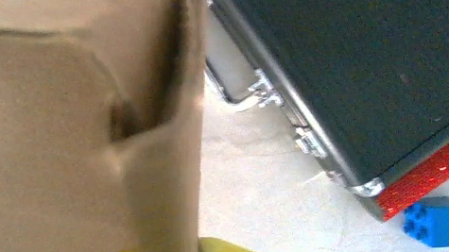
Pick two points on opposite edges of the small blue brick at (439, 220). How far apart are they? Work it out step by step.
Real size ≈ 4.1 cm
Edge pixels: (439, 196), (441, 246)
Size in the image = √((441 - 439)² + (246 - 196)²) = 50 px
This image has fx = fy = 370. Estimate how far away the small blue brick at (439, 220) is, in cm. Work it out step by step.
Depth = focal length × real size / size in the image = 370 × 4.1 / 50 = 30.3 cm
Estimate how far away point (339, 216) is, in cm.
31.8
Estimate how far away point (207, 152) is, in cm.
31.6
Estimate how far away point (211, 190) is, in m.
0.318
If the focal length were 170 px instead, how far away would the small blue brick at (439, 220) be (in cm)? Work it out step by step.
Depth = focal length × real size / size in the image = 170 × 4.1 / 50 = 13.9 cm
